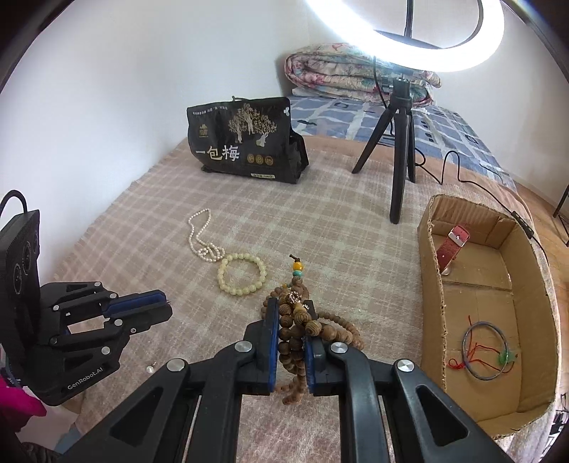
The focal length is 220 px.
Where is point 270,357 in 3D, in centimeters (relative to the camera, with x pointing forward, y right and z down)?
(7.5, -0.6, 4.1)

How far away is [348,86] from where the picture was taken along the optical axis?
0.79 metres

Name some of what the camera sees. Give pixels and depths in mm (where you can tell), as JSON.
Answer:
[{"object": "cardboard box", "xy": [437, 285], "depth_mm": 147}, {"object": "brown wooden bead necklace", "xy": [297, 321]}, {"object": "red watch strap", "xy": [452, 246], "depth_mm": 171}]

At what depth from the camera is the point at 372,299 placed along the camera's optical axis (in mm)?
210

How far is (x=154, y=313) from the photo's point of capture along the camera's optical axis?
5.74 inches

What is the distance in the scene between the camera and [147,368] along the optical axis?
0.17 m

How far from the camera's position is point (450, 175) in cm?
35.1

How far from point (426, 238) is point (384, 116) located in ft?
0.62

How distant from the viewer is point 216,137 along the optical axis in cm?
35.6

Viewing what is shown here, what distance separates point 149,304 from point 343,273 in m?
0.20

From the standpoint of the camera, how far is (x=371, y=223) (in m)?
0.28

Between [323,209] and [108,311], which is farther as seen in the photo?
[323,209]

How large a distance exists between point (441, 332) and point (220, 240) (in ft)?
0.90

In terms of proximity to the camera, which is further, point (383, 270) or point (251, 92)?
point (251, 92)

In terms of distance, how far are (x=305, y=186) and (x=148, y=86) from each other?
20.31 inches

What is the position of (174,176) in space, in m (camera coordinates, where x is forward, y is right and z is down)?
(0.436, -0.255, -0.163)

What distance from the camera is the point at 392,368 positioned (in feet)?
0.22

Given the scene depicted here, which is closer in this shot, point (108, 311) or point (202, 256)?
point (108, 311)
